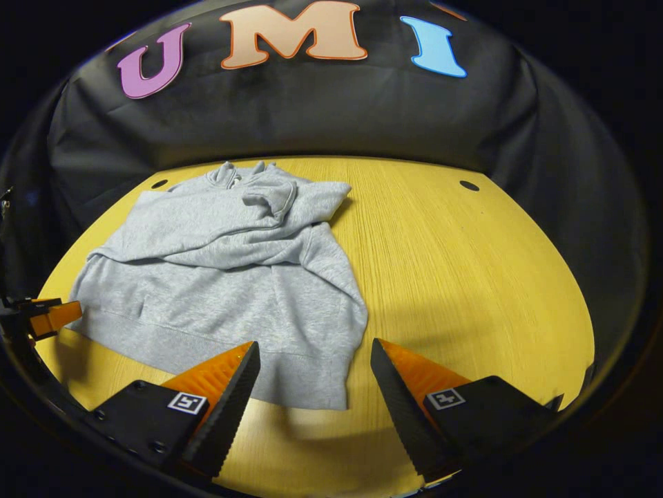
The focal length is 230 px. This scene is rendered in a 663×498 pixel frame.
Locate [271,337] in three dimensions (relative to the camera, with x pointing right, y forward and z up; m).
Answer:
(-0.056, 0.189, -0.094)

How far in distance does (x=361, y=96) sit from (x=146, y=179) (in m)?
0.799

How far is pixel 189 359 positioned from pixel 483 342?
311 mm

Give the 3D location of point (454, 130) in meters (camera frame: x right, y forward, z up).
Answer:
(0.375, 0.499, 0.401)

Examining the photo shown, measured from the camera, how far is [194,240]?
261 mm

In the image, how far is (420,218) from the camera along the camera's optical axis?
1.214 ft

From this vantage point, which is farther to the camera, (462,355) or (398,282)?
(398,282)

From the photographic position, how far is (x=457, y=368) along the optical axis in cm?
16.9

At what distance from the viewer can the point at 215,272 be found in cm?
24.9

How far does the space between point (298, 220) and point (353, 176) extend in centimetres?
27.7

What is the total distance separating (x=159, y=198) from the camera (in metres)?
0.357

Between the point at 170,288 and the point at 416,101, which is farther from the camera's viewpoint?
the point at 416,101

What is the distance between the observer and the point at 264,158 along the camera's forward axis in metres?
0.610

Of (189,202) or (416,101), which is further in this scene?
(416,101)

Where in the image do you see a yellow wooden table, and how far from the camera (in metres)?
(481, 277), 0.262 metres

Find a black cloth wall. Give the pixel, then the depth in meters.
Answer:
(300,118), 0.507 meters

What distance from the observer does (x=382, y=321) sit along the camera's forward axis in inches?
8.58

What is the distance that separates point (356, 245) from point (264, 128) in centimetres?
48.4

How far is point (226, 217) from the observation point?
12.22 inches
